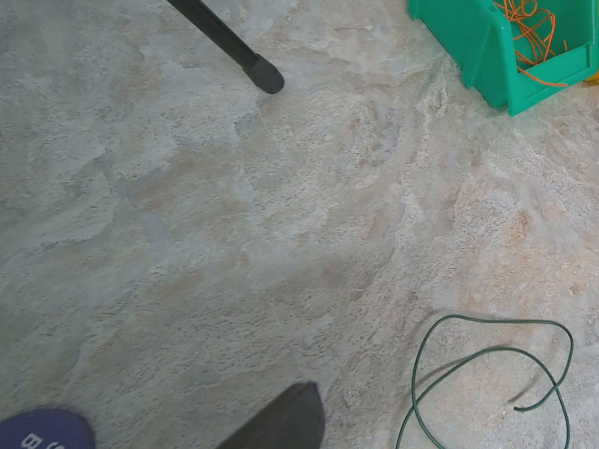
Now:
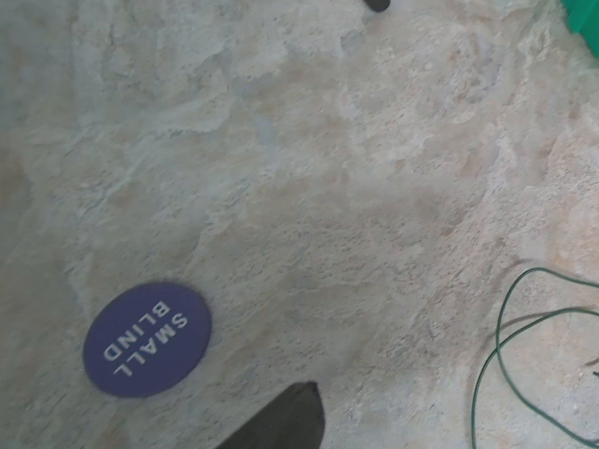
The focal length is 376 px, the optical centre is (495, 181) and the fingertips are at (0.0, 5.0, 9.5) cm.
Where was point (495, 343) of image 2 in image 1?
[412, 399]
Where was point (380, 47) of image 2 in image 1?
[277, 127]
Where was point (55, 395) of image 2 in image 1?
out of view
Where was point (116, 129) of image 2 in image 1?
out of view
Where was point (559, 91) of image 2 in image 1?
[460, 143]
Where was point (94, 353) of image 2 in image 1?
out of view
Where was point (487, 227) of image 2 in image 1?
[397, 284]
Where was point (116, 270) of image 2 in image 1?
out of view
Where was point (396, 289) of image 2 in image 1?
[306, 365]
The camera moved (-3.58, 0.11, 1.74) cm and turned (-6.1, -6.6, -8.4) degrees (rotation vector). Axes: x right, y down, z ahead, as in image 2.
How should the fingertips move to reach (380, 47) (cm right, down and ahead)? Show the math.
Match in image 1: (277, 127)
Lens distortion: small
Corrected for the turn = (277, 127) rotated by (6.1, 6.6, 8.4) degrees = (339, 62)
Parallax in x = 339 - 380 = -41 px
Pixels from centre = 339 - 495 = -156 px
Depth = (focal length * move right - pixels from centre * move ahead) / parallax = (376 * (-3.58) - (-156) * 1.74) / (-41) = (-1346.08 - (-271.44)) / (-41) = -1074.64 / (-41) = 26.2 cm
Right of the camera: about -8.0 cm
Down from the camera: about -8.7 cm
Offset = (right, down, depth) - fingertips = (-8.0, -8.7, 26.2) - (0.0, 5.0, 9.5) = (-8.0, -13.7, 16.7) cm
Would closing now pinch that exact spot? no
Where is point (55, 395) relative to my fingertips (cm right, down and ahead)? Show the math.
Match in image 1: out of view, so can't triangulate
Depth: about 16.0 cm
Right of the camera: about -18.8 cm
Down from the camera: about 8.5 cm
Offset = (right, down, depth) - fingertips = (-18.8, 8.5, 16.0) - (0.0, 5.0, 9.5) = (-18.8, 3.5, 6.5) cm
Would closing now pinch that exact spot? no
